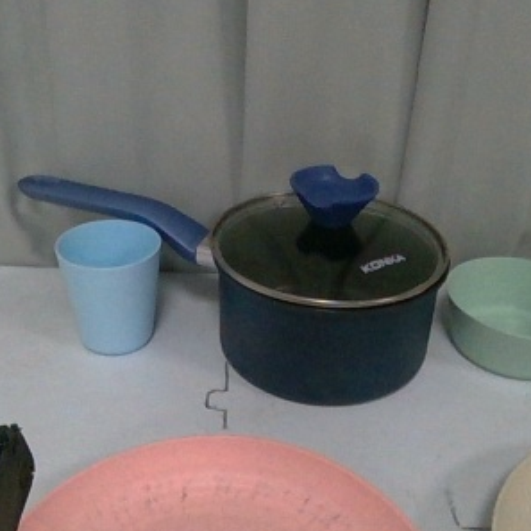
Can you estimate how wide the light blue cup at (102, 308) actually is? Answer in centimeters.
Best guess: 6.5 cm.

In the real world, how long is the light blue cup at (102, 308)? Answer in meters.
Estimated 0.103 m.

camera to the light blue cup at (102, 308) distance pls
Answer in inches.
That's 20.5 in.

